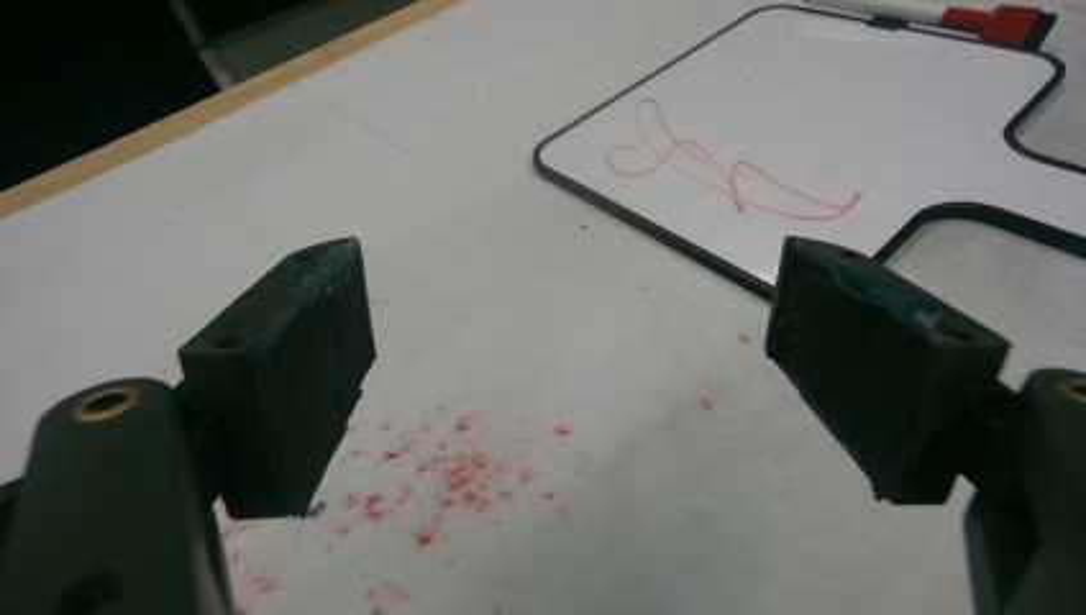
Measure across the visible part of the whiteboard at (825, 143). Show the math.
Real size ~ 20.0 cm
Edge pixels: (559, 183), (1028, 113)
Size in the image = sqrt((1028 - 559)**2 + (183 - 113)**2) = 474 px
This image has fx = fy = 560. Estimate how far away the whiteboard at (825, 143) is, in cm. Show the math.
Depth = focal length * real size / size in the image = 560 * 20.0 / 474 = 23.6 cm
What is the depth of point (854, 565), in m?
0.137
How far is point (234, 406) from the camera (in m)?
0.071
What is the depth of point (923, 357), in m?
0.073
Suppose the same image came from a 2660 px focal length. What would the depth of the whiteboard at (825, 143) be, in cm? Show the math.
Depth = focal length * real size / size in the image = 2660 * 20.0 / 474 = 112.2 cm
